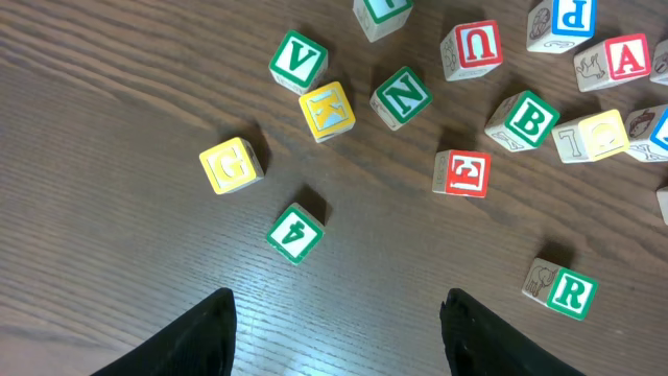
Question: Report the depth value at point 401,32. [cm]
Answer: 25.6 cm

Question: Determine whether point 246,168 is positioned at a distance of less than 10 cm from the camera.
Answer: no

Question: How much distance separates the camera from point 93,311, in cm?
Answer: 25.5 cm

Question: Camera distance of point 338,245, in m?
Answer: 0.259 m

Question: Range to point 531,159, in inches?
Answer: 10.3 in

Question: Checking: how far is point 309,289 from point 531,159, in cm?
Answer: 19.9 cm

